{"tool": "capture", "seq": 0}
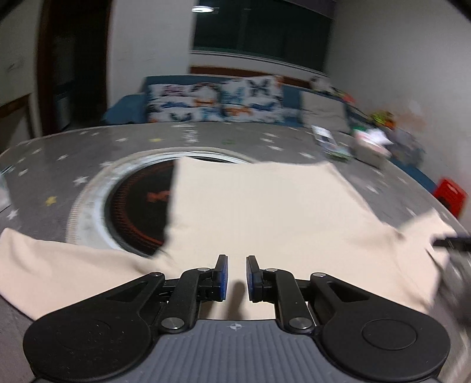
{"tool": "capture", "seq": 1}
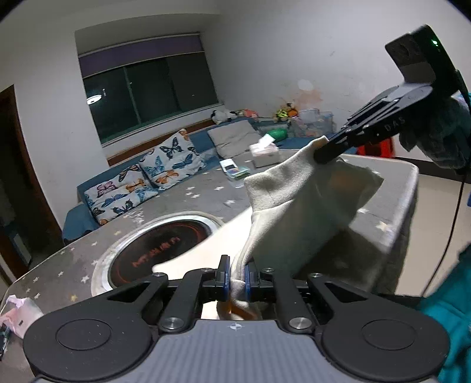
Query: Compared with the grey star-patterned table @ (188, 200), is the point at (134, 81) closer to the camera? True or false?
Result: False
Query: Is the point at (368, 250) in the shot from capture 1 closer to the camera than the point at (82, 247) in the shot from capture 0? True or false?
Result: False
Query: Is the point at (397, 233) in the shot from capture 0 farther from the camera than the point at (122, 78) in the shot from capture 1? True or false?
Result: False
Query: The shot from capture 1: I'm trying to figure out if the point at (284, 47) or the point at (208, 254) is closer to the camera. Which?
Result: The point at (208, 254)
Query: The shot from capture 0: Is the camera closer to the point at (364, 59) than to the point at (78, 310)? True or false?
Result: False
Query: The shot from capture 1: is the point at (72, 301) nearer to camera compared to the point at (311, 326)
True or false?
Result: False
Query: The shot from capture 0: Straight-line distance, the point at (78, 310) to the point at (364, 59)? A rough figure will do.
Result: ~3.20 m
